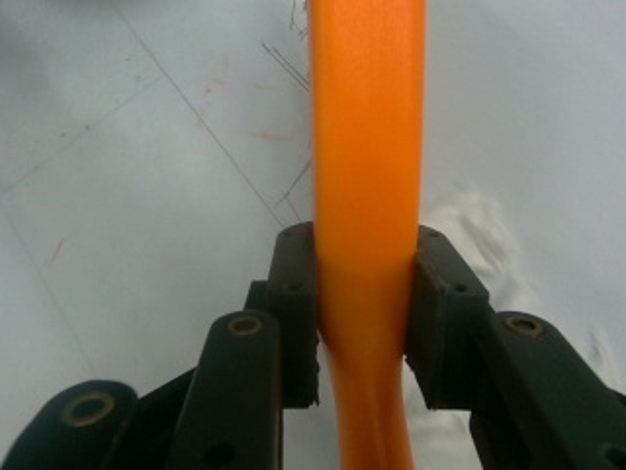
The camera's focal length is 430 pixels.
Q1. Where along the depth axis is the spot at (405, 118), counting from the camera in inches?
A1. 3.2

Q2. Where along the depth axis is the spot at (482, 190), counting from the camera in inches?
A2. 6.3

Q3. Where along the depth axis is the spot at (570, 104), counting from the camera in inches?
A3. 6.4

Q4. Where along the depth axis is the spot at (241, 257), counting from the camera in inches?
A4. 6.6

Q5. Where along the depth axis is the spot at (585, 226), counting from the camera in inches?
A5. 5.9

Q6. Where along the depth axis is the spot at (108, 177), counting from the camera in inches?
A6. 7.2

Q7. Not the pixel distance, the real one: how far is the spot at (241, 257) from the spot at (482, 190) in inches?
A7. 3.8

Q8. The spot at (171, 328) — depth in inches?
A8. 6.5

